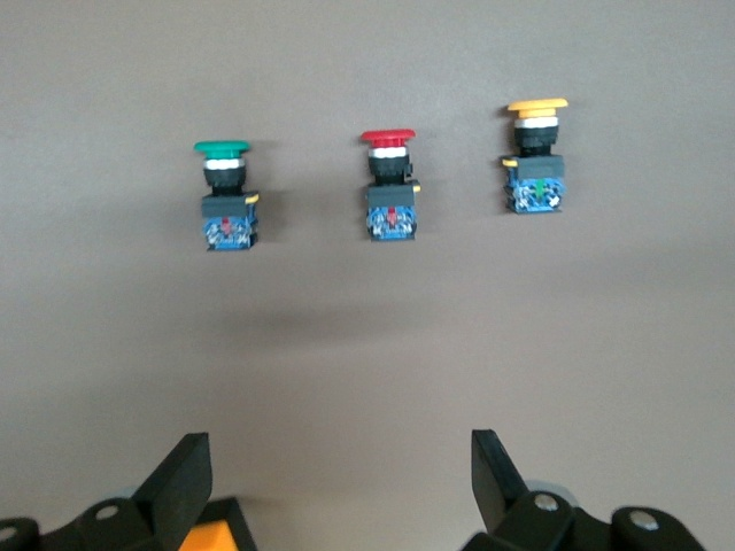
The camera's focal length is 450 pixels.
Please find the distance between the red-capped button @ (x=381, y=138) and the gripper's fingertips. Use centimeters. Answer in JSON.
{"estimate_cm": 20.6}
